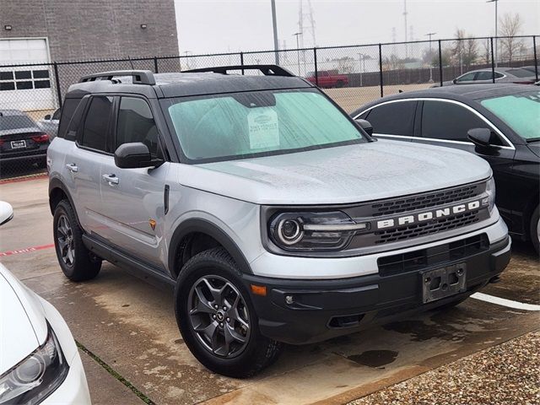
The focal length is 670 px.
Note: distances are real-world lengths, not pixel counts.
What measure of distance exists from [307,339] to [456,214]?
1178 millimetres

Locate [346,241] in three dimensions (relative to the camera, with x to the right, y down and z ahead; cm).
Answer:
(41, 21, 363)

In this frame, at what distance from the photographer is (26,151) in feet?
50.2

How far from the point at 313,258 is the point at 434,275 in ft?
2.37

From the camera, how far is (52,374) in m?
2.51

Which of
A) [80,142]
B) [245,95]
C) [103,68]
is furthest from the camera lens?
[103,68]

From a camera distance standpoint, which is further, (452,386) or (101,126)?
(101,126)

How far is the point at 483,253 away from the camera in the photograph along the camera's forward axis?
402cm

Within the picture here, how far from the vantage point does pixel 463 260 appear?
12.8 feet

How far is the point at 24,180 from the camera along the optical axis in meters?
15.1

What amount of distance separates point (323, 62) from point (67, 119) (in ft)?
48.9

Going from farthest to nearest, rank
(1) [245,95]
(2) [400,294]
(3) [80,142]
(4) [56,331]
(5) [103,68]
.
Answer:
(5) [103,68]
(3) [80,142]
(1) [245,95]
(2) [400,294]
(4) [56,331]

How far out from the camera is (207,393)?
3.92 m

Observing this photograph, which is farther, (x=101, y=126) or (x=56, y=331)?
(x=101, y=126)

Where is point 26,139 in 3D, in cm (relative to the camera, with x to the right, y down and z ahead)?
(-555, -143, 1530)

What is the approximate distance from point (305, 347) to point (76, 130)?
305 centimetres

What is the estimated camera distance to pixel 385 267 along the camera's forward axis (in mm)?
3705

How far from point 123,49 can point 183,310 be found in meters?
35.1

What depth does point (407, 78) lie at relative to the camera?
29359mm

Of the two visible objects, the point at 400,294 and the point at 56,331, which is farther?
the point at 400,294

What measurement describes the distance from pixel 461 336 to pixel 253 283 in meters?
1.71

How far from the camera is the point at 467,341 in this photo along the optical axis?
4445mm

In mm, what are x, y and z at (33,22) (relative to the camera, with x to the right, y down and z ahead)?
(-12348, -9399, 35031)
